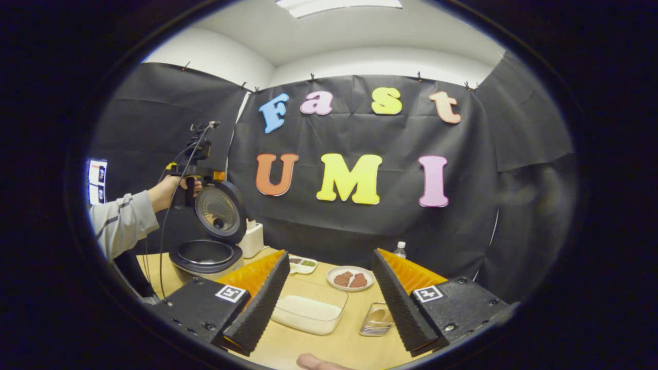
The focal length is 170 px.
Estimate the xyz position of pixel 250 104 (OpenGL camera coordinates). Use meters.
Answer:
(-0.658, 0.792, -1.082)

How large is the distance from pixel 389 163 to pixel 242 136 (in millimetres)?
1035

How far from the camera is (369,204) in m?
0.825

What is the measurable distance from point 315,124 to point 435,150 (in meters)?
0.723

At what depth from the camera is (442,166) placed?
2.297ft

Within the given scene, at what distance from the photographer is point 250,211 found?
3.215 feet

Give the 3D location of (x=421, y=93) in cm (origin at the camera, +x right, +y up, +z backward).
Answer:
(58.7, 69.0, -76.5)

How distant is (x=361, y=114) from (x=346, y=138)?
0.193 m

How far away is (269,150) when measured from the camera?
100.6 centimetres

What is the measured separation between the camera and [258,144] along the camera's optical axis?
1.031 meters

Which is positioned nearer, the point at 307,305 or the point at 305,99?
the point at 307,305

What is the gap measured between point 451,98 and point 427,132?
15.73 inches

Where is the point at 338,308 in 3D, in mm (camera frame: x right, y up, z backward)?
(26, -411, -373)

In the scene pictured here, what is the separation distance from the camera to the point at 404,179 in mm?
778

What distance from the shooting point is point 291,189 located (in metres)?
0.944

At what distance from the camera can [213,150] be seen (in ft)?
3.036

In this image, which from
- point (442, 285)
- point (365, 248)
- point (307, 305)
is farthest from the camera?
point (365, 248)

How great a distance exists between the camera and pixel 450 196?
68.9 centimetres

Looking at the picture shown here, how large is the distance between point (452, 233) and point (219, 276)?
1.008m

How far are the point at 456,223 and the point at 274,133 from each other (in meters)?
1.269

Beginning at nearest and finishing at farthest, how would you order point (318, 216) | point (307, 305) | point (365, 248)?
point (307, 305) → point (365, 248) → point (318, 216)

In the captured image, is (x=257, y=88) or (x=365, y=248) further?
(x=257, y=88)

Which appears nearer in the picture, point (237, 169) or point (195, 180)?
point (195, 180)
